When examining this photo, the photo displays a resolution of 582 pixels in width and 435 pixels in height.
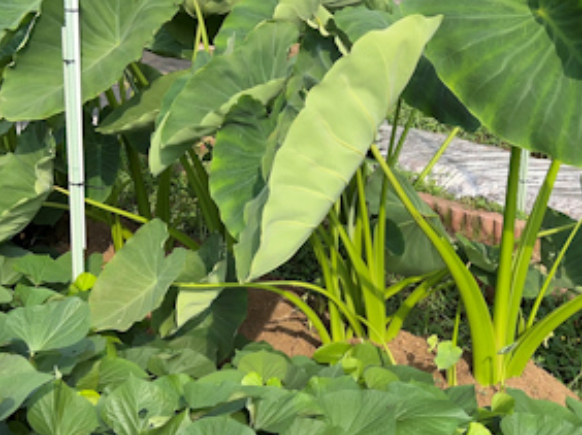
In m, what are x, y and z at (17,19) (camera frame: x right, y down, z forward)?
(-0.69, -0.50, 2.32)

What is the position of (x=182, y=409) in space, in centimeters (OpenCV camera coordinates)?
(-17, 30, 145)

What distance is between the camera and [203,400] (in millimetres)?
1446

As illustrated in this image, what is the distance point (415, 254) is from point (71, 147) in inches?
37.6

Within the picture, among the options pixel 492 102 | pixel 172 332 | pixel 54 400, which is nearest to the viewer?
pixel 54 400

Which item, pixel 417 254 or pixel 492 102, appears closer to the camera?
pixel 492 102

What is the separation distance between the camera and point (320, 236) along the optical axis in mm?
2394

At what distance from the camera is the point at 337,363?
180cm

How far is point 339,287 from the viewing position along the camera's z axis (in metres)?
2.46

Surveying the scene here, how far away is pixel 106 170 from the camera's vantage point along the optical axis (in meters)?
2.72

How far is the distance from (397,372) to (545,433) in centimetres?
35

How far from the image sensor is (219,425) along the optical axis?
1315 millimetres

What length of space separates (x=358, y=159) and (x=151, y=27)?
0.84 metres

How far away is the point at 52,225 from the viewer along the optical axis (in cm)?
325

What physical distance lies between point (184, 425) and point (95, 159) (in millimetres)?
1470

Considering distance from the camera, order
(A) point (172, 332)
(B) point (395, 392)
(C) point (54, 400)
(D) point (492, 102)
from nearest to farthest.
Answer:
1. (C) point (54, 400)
2. (B) point (395, 392)
3. (D) point (492, 102)
4. (A) point (172, 332)

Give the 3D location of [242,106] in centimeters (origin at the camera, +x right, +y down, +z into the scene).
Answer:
(-10, -24, 196)

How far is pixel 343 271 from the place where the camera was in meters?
2.47

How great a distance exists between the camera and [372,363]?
1937 mm

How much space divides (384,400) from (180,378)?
35cm

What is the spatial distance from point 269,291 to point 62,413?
5.34 feet

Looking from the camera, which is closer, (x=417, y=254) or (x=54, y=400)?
(x=54, y=400)

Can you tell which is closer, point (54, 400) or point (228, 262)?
point (54, 400)
